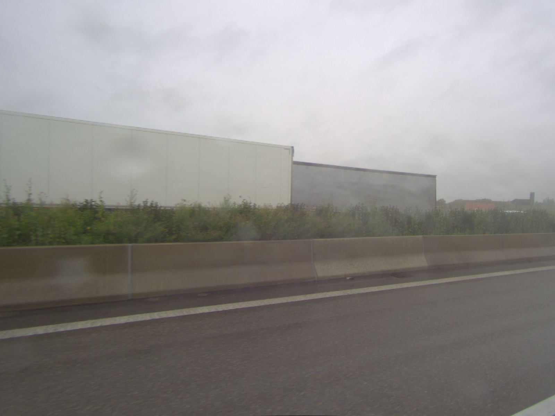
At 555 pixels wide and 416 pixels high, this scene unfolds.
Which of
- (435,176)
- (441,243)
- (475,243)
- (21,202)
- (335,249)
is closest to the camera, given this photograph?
(335,249)

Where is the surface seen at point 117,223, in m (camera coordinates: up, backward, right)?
(-0.25, -6.23, -2.80)

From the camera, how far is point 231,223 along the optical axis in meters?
6.86

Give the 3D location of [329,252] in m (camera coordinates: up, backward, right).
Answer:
(-0.96, -7.51, 1.15)

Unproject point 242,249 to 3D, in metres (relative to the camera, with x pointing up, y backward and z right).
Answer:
(-0.79, -6.75, -0.68)

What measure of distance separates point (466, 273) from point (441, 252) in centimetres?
118

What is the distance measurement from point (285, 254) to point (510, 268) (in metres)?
6.25

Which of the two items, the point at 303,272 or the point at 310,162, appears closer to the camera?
the point at 303,272

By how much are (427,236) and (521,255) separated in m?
4.12

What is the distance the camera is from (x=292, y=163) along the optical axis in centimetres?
1565

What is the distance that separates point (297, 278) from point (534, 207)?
1082cm

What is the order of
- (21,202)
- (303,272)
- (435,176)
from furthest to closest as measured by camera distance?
(435,176), (21,202), (303,272)

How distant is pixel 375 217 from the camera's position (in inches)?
345

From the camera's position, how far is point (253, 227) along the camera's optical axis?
7.02 metres

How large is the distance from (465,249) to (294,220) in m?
5.55

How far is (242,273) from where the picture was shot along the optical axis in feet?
21.7

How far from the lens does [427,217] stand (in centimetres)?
1000

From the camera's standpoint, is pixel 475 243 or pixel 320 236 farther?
pixel 475 243

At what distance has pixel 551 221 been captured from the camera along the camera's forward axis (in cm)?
1261

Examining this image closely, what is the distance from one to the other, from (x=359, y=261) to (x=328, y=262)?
922mm

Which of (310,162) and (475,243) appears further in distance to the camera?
(310,162)

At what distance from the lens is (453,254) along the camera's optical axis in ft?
30.2

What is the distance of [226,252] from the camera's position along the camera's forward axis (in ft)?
21.3
